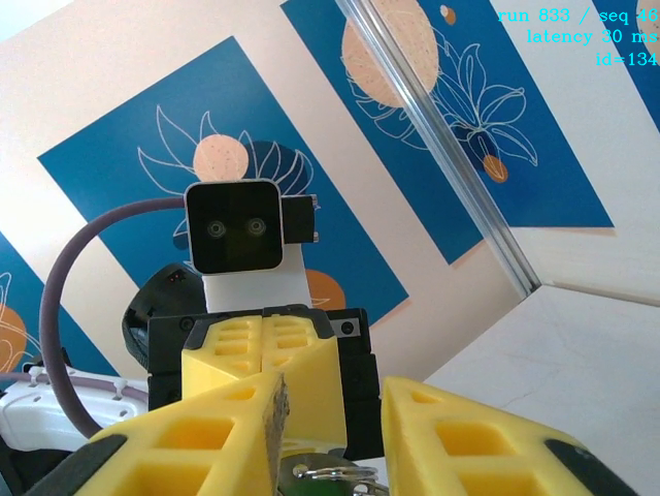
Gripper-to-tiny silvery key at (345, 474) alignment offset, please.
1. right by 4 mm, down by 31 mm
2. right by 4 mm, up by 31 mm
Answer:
1
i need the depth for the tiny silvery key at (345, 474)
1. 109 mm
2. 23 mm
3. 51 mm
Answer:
1
